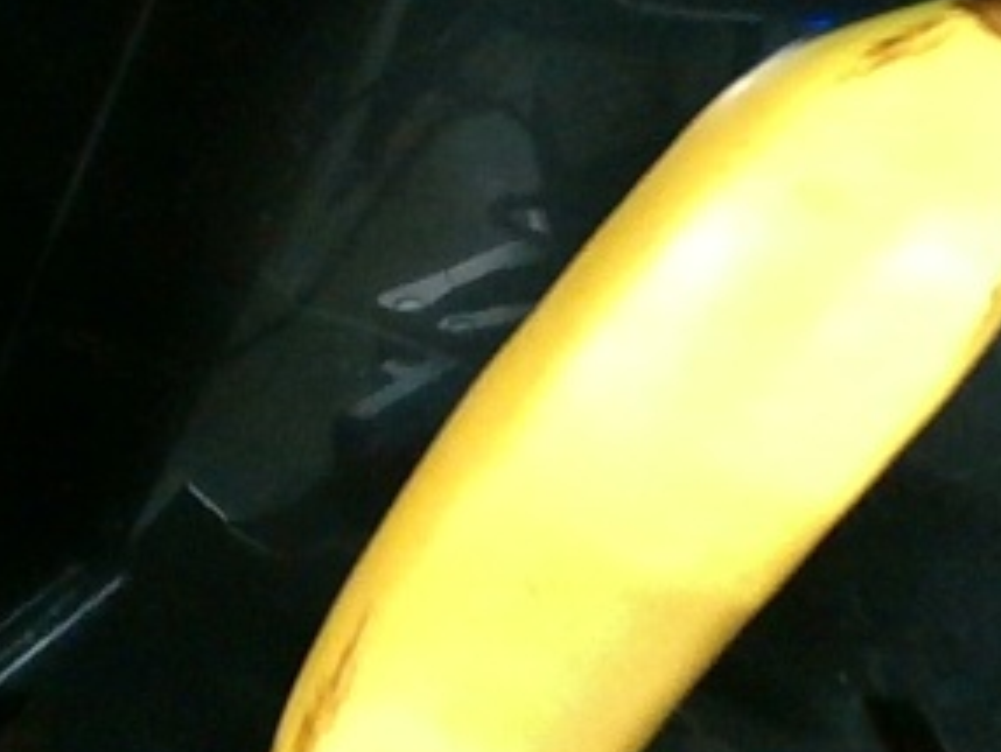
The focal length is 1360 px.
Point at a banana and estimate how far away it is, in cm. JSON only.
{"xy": [824, 253], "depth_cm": 11.4}
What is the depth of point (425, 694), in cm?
13.1
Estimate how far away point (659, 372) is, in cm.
12.0
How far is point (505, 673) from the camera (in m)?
0.128
